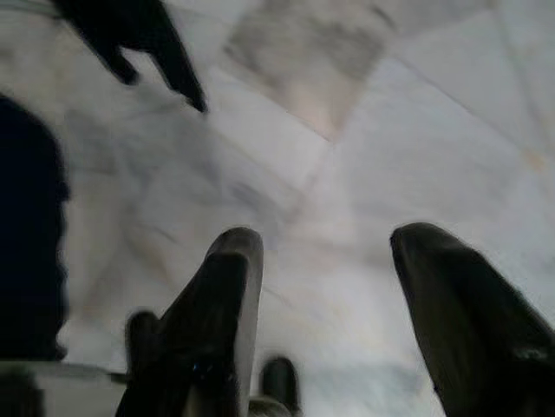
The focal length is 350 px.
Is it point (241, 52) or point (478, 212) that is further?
point (241, 52)

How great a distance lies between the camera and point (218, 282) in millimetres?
66

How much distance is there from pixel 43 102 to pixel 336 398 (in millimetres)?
893

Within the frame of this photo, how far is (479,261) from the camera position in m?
0.072

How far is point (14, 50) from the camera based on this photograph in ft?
2.694

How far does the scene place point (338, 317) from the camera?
0.595m

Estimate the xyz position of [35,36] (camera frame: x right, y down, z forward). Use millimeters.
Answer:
(-587, -401, 822)

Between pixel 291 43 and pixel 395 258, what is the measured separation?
2.274ft

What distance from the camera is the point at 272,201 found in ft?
2.066

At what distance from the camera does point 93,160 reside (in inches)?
30.98

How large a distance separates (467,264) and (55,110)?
0.959m

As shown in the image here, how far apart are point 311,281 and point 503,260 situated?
334 millimetres

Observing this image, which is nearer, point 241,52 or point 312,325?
point 312,325

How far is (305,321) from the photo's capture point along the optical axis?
59.6 cm

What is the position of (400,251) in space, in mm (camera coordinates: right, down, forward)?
(33, 13, 96)

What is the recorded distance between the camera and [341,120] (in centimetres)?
64.3

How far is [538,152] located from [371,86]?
32.6 centimetres

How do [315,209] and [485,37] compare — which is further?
[485,37]

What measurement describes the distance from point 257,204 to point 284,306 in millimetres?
185

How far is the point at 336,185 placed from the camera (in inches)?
24.69

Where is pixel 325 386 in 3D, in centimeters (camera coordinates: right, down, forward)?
(7.6, 30.4, 57.7)
